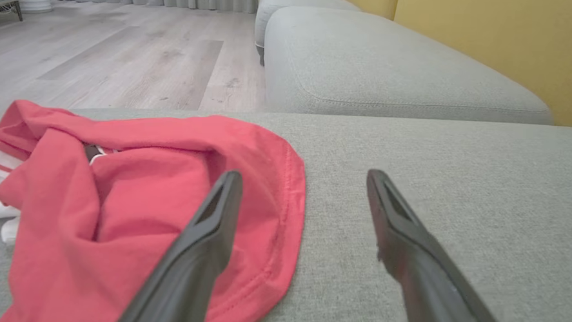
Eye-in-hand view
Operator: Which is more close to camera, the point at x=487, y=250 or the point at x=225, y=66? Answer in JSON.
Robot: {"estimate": "point at x=487, y=250"}
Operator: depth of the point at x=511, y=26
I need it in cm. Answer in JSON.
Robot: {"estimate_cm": 76.5}
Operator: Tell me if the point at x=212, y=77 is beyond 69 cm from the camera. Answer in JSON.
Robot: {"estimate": true}
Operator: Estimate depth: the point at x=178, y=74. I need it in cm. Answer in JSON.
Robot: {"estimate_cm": 154.6}
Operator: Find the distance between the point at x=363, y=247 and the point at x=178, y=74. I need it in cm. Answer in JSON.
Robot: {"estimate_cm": 154.0}
